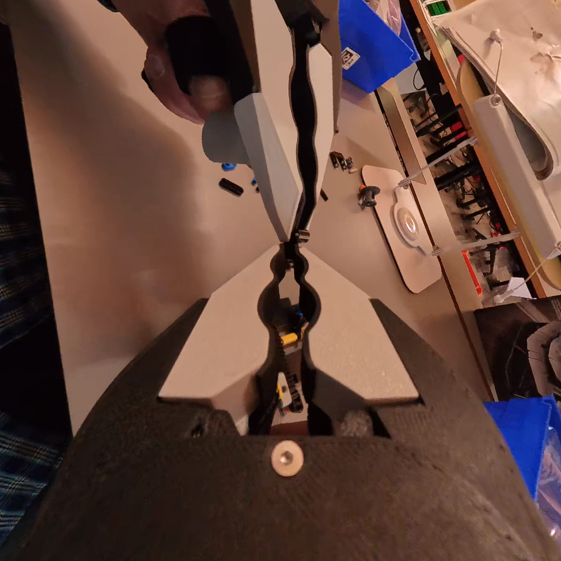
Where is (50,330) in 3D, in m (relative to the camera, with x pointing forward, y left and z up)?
(0.234, 0.193, -0.041)

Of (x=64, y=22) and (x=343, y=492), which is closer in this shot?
(x=343, y=492)

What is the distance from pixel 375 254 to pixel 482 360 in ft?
1.166

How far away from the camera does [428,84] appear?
5.307 feet

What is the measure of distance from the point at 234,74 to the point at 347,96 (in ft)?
1.557

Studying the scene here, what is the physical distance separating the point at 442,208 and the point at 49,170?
732 millimetres

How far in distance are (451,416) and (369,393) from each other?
18mm

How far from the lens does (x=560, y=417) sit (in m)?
0.364

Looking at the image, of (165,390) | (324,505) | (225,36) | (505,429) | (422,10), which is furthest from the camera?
(422,10)

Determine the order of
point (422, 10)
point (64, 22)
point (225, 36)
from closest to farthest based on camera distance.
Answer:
1. point (225, 36)
2. point (64, 22)
3. point (422, 10)

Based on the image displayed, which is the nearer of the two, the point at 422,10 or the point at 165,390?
the point at 165,390

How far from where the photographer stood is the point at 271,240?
0.266 meters

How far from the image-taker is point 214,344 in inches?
3.08

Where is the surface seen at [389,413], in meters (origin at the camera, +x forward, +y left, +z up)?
(0.061, -0.025, -0.030)

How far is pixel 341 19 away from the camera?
0.371 meters

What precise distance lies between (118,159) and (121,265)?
8.1 cm

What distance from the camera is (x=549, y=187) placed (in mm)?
309

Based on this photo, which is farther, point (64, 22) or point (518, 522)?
point (64, 22)

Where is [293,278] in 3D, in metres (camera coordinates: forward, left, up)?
(0.270, -0.013, 0.002)

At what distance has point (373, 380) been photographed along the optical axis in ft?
0.222

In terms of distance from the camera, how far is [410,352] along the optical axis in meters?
0.075

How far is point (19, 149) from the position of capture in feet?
0.729

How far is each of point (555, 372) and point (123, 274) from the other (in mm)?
662
